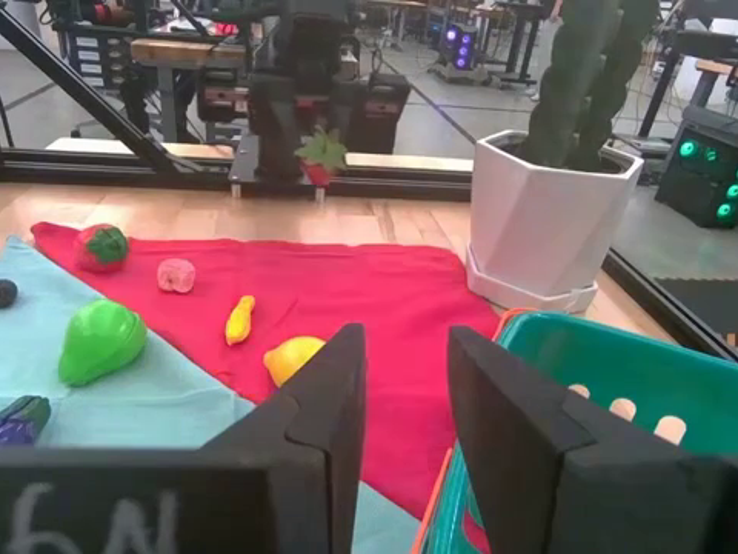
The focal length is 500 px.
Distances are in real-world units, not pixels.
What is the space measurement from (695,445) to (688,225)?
3274 mm

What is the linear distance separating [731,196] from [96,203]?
335.4cm

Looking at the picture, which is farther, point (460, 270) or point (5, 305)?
point (460, 270)

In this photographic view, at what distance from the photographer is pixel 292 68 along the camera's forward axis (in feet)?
1.39

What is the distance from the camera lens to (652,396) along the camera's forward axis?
30.6 centimetres

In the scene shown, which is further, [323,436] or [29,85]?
[29,85]

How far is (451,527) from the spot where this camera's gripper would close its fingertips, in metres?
0.08

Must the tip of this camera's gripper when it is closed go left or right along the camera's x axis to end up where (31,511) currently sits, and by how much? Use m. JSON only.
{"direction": "left", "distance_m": 0.032}

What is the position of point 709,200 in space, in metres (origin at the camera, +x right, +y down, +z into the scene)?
(2.009, -0.449, 2.990)

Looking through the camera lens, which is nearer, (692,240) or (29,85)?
(692,240)

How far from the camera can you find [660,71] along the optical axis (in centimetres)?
357.8

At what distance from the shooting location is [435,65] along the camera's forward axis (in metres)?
4.55

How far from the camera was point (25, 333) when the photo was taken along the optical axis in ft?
1.21

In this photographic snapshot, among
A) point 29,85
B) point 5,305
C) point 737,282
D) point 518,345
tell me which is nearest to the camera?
point 518,345

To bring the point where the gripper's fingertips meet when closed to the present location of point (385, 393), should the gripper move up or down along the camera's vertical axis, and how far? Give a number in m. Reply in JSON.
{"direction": "down", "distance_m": 0.064}

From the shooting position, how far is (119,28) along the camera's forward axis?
1.87 meters

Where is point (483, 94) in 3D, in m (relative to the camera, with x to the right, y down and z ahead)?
(1.009, -1.610, 4.444)

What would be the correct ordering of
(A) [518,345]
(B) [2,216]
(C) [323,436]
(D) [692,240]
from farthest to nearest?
(D) [692,240]
(B) [2,216]
(A) [518,345]
(C) [323,436]

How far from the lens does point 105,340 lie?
1.066 feet

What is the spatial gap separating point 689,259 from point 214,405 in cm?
291.4

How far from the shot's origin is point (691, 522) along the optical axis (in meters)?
0.04

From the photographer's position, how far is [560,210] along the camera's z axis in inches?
16.23

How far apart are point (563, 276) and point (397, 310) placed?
150mm

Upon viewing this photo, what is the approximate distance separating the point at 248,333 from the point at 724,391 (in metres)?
0.32

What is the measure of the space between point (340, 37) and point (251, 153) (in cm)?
30.5

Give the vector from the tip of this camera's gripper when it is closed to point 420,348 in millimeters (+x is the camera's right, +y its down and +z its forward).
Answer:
(34, 39, 298)

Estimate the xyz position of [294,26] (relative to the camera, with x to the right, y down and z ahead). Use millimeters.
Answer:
(-62, -206, 409)
